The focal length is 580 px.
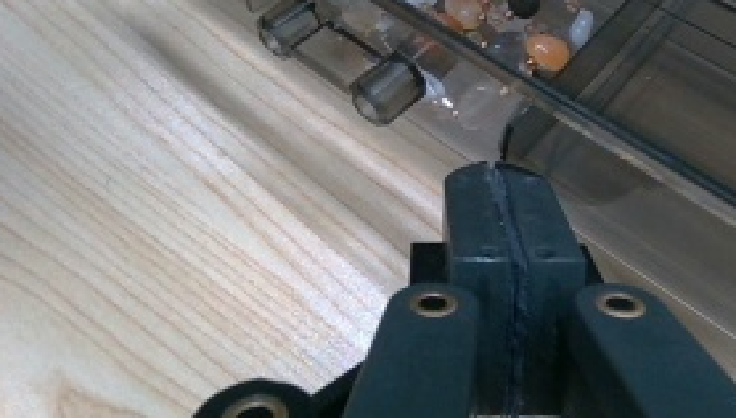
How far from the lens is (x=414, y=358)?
0.201ft

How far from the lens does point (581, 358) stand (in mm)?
64

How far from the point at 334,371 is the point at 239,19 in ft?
0.39

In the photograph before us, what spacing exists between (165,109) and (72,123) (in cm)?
2.6

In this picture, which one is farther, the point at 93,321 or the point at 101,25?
the point at 101,25

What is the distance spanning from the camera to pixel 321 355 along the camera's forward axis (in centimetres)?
13.8

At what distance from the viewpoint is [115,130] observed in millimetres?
174

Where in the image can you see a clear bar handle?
(337, 51)

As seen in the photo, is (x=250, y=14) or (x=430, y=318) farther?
(x=250, y=14)

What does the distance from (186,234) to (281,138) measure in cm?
3.6

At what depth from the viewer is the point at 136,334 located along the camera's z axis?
0.14 metres

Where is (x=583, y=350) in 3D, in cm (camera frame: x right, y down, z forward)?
(2.5, 1.6, 6.4)

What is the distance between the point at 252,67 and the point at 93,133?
0.05 m

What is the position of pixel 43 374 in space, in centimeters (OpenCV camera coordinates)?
(-7.3, 3.7, 14.3)

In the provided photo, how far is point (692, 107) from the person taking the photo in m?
0.16

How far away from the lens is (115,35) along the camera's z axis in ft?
0.63

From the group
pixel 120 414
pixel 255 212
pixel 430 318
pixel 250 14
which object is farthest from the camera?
pixel 250 14

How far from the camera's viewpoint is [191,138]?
170 millimetres
